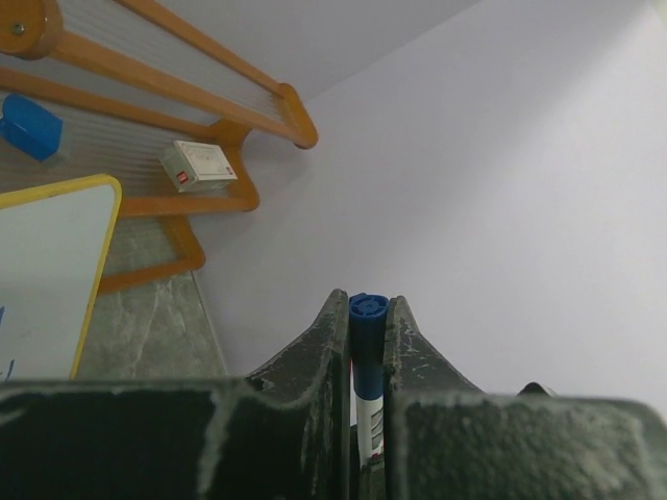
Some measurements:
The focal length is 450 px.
What is the fingertip distance to the board at (30, 233)? The fingertips are 23.2cm from the board at (30, 233).
how far ahead of the gripper tips is the small blue cap at (27, 124) along its axis About 22.6cm along the axis.
Should the end effector go left or right so it's aligned with the small blue cap at (27, 124)? Left, judging by the image.
What is the fingertip distance to the marker at (367, 306)? Estimated at 2.0cm.
